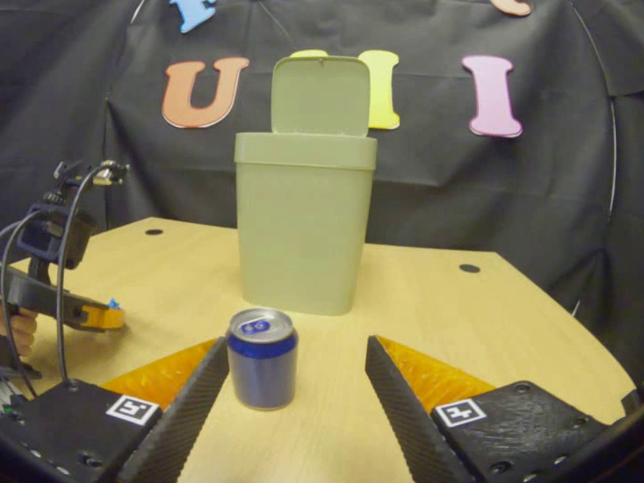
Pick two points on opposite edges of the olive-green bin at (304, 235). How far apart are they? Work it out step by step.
Physical span: about 18.6 cm
Edge pixels: (236, 174), (372, 189)
Span in pixels = sqrt((372 - 236)^2 + (189 - 174)^2) = 137 px
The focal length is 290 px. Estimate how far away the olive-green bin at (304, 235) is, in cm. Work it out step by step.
Depth = focal length * physical span / span in pixels = 290 * 18.6 / 137 = 39.4 cm
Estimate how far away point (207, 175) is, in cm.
88.5
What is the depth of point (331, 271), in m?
0.405
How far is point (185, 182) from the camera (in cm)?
90.1
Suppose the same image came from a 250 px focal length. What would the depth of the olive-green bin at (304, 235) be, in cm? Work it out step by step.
Depth = focal length * physical span / span in pixels = 250 * 18.6 / 137 = 33.9 cm
